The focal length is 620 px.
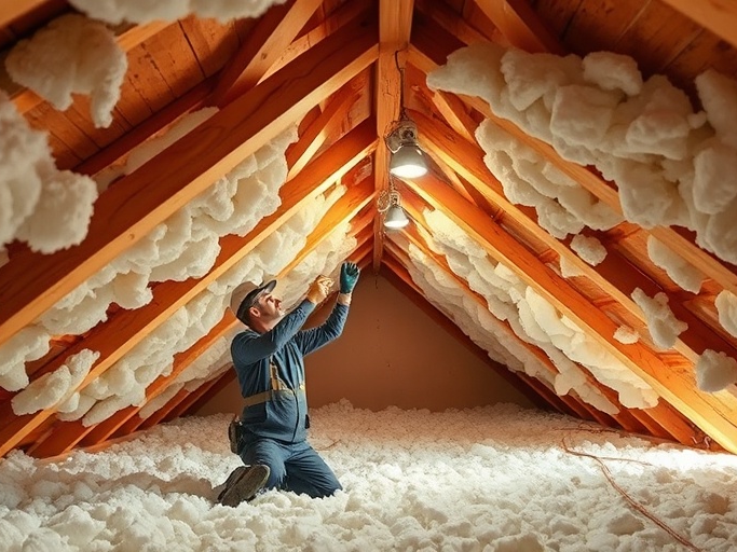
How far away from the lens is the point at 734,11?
101 cm

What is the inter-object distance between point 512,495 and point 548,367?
188 cm

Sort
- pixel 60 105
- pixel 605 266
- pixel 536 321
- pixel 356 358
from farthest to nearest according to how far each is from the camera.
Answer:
1. pixel 356 358
2. pixel 536 321
3. pixel 605 266
4. pixel 60 105

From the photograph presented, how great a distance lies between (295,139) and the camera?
2.17m

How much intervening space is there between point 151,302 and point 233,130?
46.8 inches

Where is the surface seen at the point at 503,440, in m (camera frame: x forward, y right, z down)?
(4.32, 0.94, 1.14)

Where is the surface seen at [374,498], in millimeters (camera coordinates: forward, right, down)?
(2711, 28, 971)

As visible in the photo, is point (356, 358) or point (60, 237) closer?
point (60, 237)

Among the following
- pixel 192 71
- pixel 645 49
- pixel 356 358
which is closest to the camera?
pixel 645 49

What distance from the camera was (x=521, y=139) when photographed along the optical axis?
196cm

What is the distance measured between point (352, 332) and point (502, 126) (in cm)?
427

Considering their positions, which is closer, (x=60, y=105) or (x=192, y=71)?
(x=60, y=105)

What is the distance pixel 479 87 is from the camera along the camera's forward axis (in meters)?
1.69

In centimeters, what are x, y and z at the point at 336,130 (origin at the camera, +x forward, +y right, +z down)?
(284, -15, -66)

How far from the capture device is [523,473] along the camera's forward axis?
3.23 m

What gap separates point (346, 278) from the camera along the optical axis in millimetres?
3064

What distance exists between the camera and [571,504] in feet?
8.54

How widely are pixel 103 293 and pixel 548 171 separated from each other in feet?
5.10

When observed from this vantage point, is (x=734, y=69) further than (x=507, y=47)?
No

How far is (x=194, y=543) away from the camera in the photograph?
214 cm

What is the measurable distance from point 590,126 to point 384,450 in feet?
9.85

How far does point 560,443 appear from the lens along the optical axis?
4.13 metres

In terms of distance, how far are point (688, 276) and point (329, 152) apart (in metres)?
1.58
